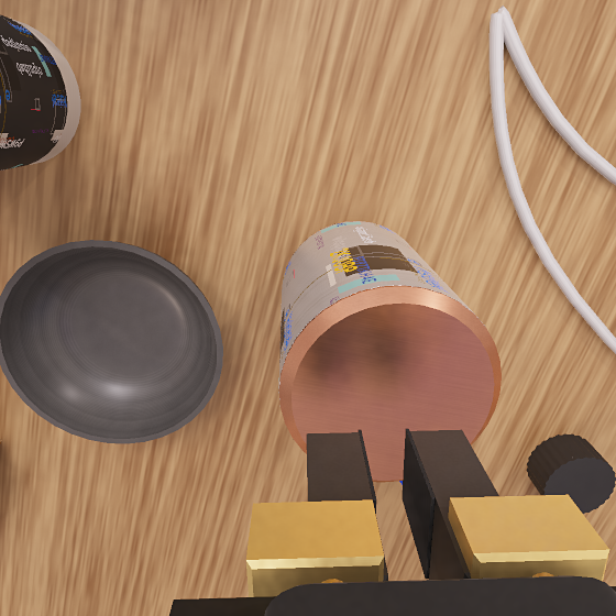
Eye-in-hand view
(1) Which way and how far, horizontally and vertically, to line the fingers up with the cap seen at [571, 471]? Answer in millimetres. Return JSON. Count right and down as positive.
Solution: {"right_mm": 133, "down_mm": 96}
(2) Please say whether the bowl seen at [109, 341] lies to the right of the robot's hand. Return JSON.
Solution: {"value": false}
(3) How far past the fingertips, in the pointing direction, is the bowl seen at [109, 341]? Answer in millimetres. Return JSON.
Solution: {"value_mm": 133}
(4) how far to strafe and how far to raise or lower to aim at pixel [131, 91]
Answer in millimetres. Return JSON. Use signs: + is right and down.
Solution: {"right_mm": -98, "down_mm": -104}
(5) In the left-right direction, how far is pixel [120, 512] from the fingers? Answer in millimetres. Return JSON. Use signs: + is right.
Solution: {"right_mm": -134}
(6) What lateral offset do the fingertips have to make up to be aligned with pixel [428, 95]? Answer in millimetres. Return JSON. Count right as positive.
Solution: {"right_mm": 38}
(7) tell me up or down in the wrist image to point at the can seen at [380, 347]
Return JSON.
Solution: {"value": "up"}
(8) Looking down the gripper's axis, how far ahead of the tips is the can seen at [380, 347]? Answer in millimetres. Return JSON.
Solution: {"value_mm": 28}
